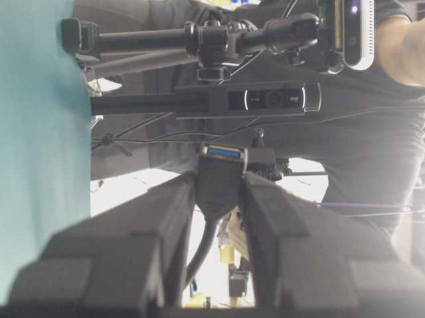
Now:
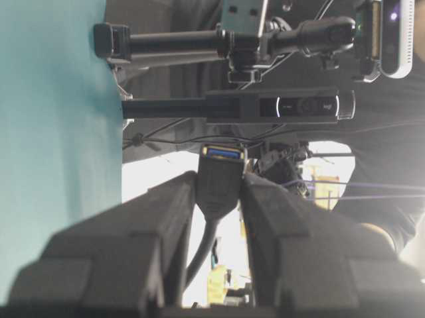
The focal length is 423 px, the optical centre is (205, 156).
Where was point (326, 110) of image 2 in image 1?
[293, 102]
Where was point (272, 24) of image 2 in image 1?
[240, 25]
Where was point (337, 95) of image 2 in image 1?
[303, 87]
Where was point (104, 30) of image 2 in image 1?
[72, 24]
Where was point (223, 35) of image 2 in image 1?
[191, 33]
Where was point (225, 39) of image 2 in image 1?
[193, 37]
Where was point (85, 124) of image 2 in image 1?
[51, 117]
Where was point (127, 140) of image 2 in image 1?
[96, 141]
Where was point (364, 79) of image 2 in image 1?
[328, 71]
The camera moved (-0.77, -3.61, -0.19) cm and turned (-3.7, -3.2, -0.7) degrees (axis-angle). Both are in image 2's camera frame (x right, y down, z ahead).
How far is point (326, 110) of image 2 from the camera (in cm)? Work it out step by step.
Same point in image 1: (293, 102)
Lens distortion: small
Corrected for the turn = (293, 102) rotated by (3.7, 3.2, 0.7) degrees = (320, 74)
Shift in y = 74 - 110 = -36 px
Pixels from centre = 74 - 156 = -82 px
Depth = (focal length * move down - pixels from centre * move ahead) / shift = (423 * (-3.61) - (-82) * (-0.19)) / (-36) = (-1527.03 - 15.58) / (-36) = -1542.61 / (-36) = 42.9 cm
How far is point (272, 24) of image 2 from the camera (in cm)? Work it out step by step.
Same point in image 1: (240, 25)
Lens distortion: small
Corrected for the turn = (240, 25) rotated by (3.7, 3.2, 0.7) degrees = (267, -6)
Shift in y = -6 - 24 = -30 px
Pixels from centre = -6 - 156 = -162 px
Depth = (focal length * move down - pixels from centre * move ahead) / shift = (423 * (-3.61) - (-162) * (-0.19)) / (-30) = (-1527.03 - 30.78) / (-30) = -1557.81 / (-30) = 51.9 cm
